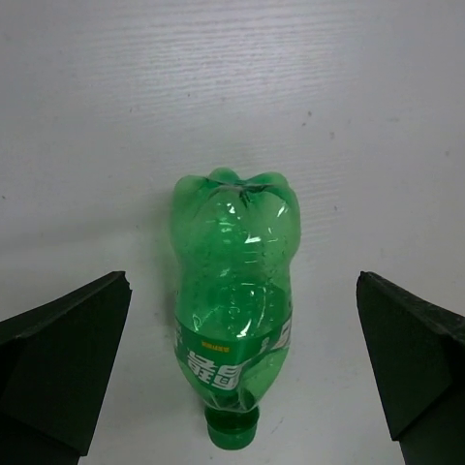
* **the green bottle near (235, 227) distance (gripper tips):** 1.0 inches
